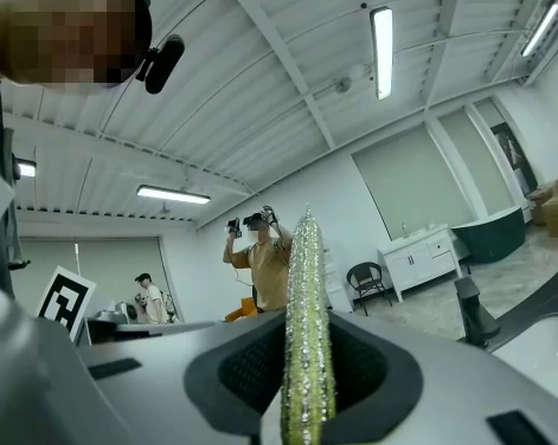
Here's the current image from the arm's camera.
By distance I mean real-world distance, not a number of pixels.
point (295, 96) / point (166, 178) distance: 1.98 m
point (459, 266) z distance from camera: 1.65 m
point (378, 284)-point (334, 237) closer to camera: point (378, 284)
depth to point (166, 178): 2.25 m
